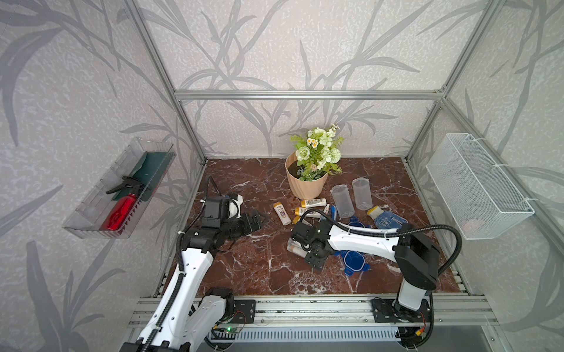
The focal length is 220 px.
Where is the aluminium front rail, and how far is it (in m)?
(265, 312), 0.761 m
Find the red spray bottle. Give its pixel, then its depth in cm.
(120, 213), 59.6 cm
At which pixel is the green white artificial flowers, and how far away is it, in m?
(320, 153), 0.861 m
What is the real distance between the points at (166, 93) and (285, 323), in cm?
102.4
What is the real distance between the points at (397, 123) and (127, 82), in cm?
114.7
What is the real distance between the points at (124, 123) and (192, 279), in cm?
58.7
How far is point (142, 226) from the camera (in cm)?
80.2
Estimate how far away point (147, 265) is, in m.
0.822
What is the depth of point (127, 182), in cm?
66.6
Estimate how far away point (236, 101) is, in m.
1.011
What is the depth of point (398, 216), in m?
0.990
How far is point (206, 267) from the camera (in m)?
0.501
